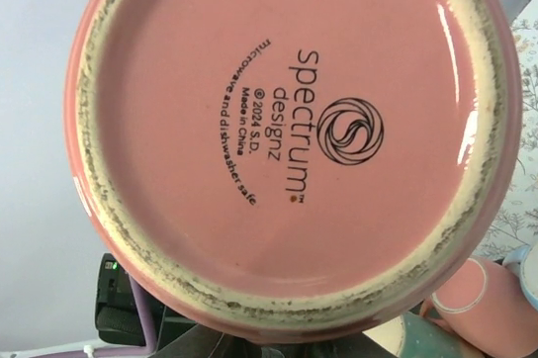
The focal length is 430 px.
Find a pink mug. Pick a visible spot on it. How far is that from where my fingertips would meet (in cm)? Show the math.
Where the fingertips would meet: at (275, 291), depth ~ 14.9 cm
Pink mug: at (479, 302), depth ~ 36.6 cm
Ahead = object depth - fingertip depth = 36.6 - 14.9 = 21.7 cm
Right of the fingertips ~ 17.3 cm
Down from the fingertips ~ 3.7 cm
Total distance = sqrt(ahead**2 + right**2 + down**2) = sqrt(21.7**2 + 17.3**2 + 3.7**2) = 28.0 cm
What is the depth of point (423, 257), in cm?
7.5
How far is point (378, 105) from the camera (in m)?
0.073
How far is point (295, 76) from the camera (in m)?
0.073
